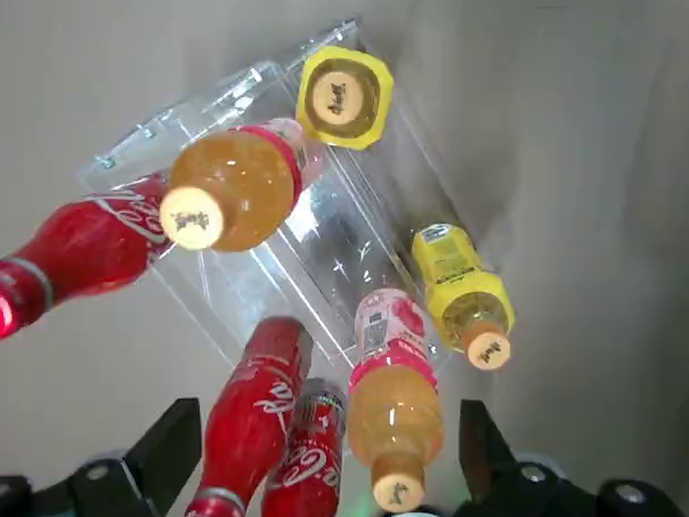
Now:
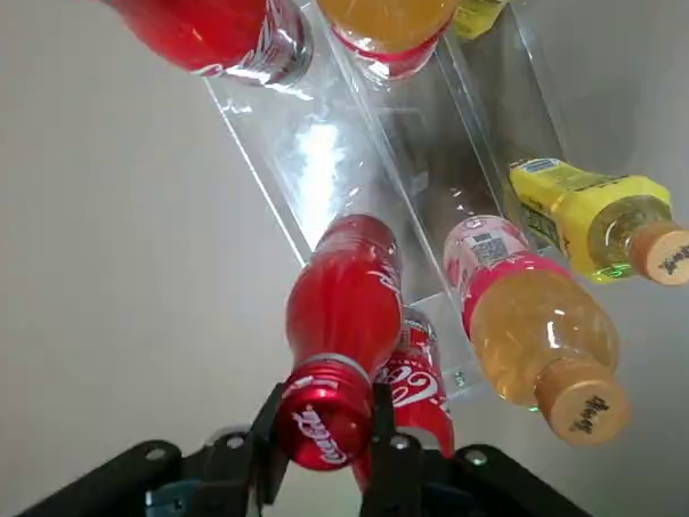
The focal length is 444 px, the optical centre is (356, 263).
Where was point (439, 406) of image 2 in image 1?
[323, 479]
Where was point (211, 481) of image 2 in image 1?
on the gripper
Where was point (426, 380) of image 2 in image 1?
[316, 457]
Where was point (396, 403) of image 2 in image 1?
[287, 482]
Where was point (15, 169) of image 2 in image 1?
hidden
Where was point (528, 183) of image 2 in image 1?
[422, 253]
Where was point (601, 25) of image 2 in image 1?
[474, 111]
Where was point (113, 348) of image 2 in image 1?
[103, 407]
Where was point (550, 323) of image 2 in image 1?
[393, 411]
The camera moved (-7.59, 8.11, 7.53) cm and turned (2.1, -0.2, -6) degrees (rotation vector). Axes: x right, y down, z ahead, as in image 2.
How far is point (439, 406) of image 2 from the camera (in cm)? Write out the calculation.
In image 1: (323, 479)
Lens distortion: small
With the camera's turn undone = (323, 479) rotated by (-2.1, 0.2, 6) degrees = (300, 495)
Disparity in x = 300 − 439 = -139 px
Pixels from centre = 300 − 356 = -56 px
Depth = (focal length × move right − pixels from centre × move ahead) ÷ disparity = (444 × (-7.59) − (-56) × 7.53) ÷ (-139) = (-3369.96 − (-421.68)) ÷ (-139) = -2948.28 ÷ (-139) = 21.2 cm
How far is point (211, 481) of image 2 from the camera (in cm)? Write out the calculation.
In image 1: it moves with the camera, so can't triangulate
Depth ≈ 8.9 cm
